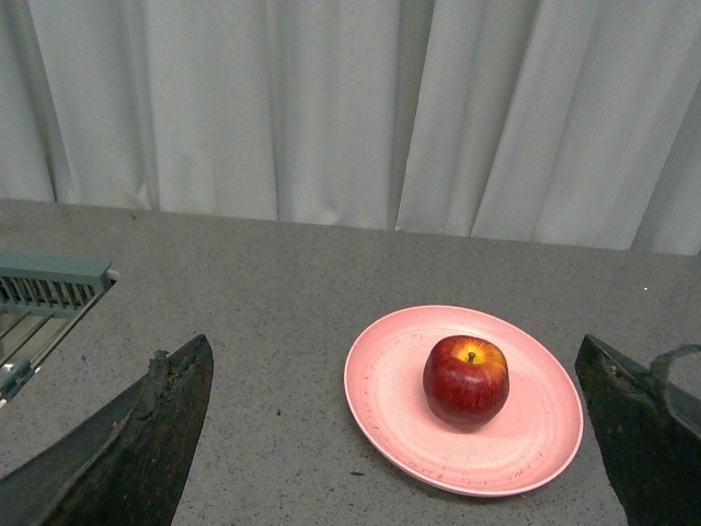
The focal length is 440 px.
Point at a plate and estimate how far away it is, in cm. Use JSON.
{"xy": [383, 395], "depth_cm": 43.5}
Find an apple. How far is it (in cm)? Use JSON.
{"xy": [467, 379], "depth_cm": 37.2}
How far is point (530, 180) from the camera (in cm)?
66.3
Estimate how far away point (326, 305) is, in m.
0.56
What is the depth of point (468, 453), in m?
0.39
